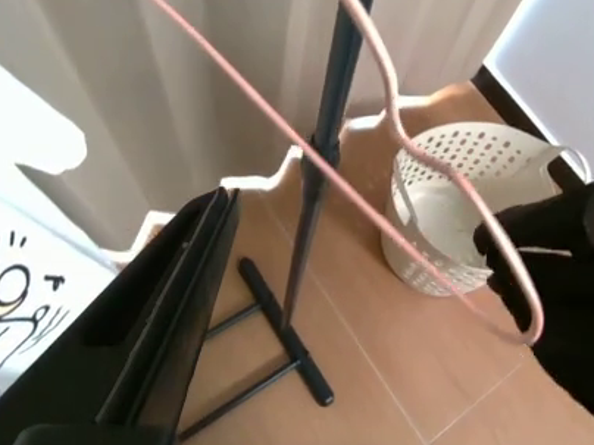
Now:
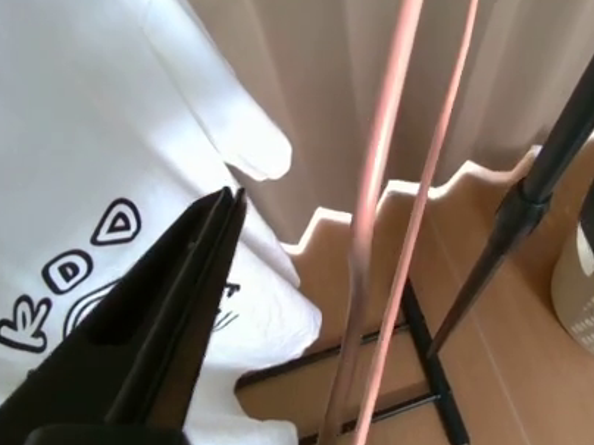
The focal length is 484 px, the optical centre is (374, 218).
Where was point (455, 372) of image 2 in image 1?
[310, 337]
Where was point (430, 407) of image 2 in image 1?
[292, 374]
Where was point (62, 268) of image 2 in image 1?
out of view
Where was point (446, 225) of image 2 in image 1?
[278, 205]
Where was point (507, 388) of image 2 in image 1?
[359, 340]
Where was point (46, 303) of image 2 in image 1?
out of view
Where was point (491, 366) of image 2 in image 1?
[342, 324]
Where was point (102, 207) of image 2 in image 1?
out of view
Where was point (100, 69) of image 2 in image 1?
out of view
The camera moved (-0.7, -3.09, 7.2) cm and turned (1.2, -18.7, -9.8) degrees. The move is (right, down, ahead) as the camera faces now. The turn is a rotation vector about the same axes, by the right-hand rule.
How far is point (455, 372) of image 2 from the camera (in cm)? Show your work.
Same point in image 1: (310, 337)
Lens distortion: small
Without the rotation = (310, 337) rotated by (-1.2, 18.7, 9.8) degrees = (448, 349)
Disparity in y = 349 - 372 = -23 px
Pixels from centre = 349 - 218 = 131 px
Depth = (focal length · move down - pixels from centre · move ahead) / disparity = (484 · (-3.09) - 131 · 7.2) / (-23) = (-1495.56 - 943.2) / (-23) = -2438.76 / (-23) = 106.0 cm
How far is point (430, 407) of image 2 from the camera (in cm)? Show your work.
Same point in image 1: (292, 374)
Lens distortion: small
Without the rotation = (292, 374) rotated by (-1.2, 18.7, 9.8) degrees = (424, 381)
Disparity in y = 381 - 407 = -26 px
Pixels from centre = 381 - 218 = 163 px
Depth = (focal length · move down - pixels from centre · move ahead) / disparity = (484 · (-3.09) - 163 · 7.2) / (-26) = (-1495.56 - 1173.6) / (-26) = -2669.16 / (-26) = 102.7 cm
